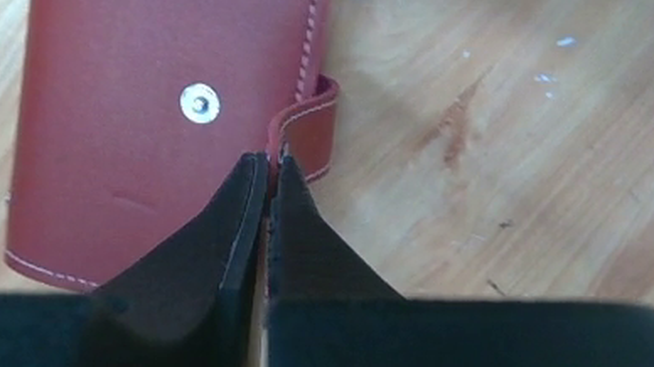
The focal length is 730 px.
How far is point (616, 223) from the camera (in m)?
0.193
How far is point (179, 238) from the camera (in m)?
0.098
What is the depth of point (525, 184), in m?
0.194
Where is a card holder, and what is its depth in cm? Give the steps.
Position in the image: (172, 81)
Endpoints: (24, 70), (334, 102)
Apparent size = sqrt((334 - 24)^2 + (102 - 70)^2) = 312 px
Physical size: about 7.7 cm
Depth = focal length * physical size / apparent size = 730 * 7.7 / 312 = 18.0 cm
